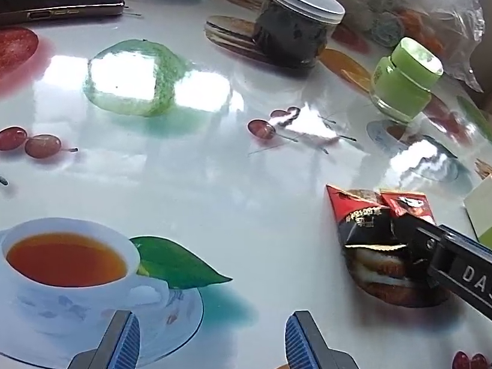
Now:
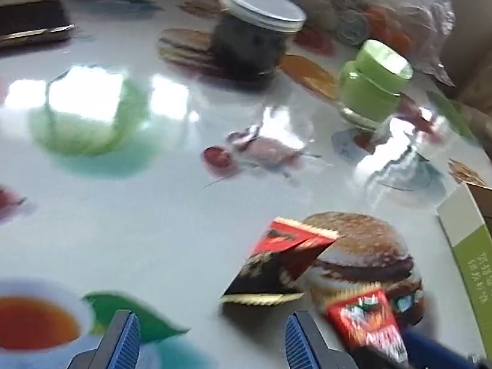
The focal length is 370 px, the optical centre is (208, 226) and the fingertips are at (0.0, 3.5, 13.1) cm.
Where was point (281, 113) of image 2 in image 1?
[320, 99]
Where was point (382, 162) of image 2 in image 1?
[415, 158]
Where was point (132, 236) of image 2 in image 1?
[179, 190]
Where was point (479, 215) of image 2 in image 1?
out of view
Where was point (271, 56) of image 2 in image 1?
[311, 47]
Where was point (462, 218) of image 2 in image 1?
[488, 209]
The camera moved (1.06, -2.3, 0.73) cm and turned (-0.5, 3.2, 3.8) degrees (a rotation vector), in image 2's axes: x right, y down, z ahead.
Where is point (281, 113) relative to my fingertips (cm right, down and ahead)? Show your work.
Match in image 1: (320, 99)
Lens distortion: too large to triangulate
Estimated depth ~ 26.9 cm
Right of the camera ~ 5.6 cm
Down from the camera ~ -8.6 cm
Offset = (right, down, depth) - fingertips = (5.6, -8.6, 26.9) - (0.0, 3.5, 13.1) = (5.6, -12.1, 13.8) cm
Between the fingers? no
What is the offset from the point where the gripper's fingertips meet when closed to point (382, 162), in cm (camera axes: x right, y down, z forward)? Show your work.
Match in image 1: (415, 158)
Lens distortion: too large to triangulate
Estimated depth ~ 27.5 cm
Right of the camera ~ 14.2 cm
Down from the camera ~ -5.3 cm
Offset = (right, down, depth) - fingertips = (14.2, -5.3, 27.5) - (0.0, 3.5, 13.1) = (14.2, -8.8, 14.4) cm
Between the fingers? no
